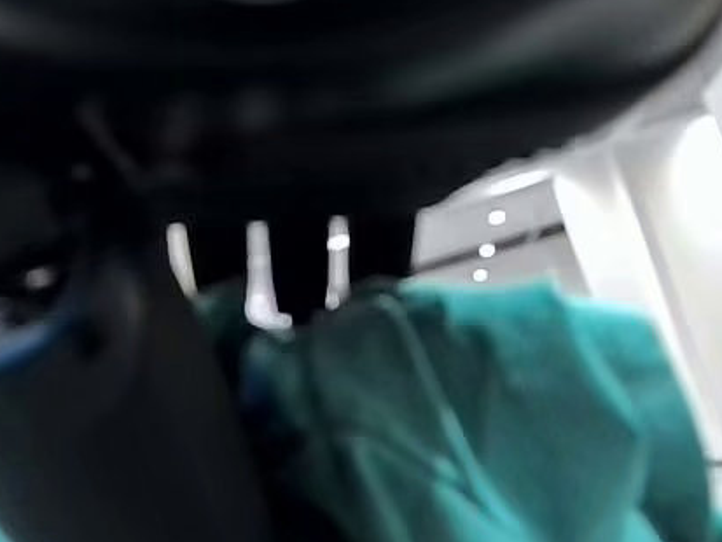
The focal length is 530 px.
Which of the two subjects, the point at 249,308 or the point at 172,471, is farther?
the point at 249,308

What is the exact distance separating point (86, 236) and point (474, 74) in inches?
1.64

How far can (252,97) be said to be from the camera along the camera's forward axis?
5.3 cm

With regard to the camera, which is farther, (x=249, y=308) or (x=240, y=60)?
(x=249, y=308)

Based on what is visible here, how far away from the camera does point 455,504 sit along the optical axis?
6.6 cm

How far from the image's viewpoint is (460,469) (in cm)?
6.9

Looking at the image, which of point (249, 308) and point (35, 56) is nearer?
point (35, 56)

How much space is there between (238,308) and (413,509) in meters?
0.04

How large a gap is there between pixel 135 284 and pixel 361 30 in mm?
31

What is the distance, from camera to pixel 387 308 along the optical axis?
8.2cm

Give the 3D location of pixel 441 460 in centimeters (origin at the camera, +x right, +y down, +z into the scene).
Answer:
(1.0, 2.5, 6.9)

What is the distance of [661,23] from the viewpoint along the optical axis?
0.06 m

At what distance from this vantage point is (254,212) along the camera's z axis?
6.7 cm

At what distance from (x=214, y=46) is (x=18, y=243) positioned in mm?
26

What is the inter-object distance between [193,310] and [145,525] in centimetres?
2.3

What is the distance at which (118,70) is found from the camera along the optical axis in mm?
48

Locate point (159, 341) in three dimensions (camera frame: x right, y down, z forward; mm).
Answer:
(-20, 7, 50)

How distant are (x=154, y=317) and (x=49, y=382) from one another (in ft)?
0.04

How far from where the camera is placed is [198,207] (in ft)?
0.21

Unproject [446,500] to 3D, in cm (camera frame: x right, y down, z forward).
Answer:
(1.1, 2.9, 6.6)

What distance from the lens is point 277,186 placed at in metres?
0.06
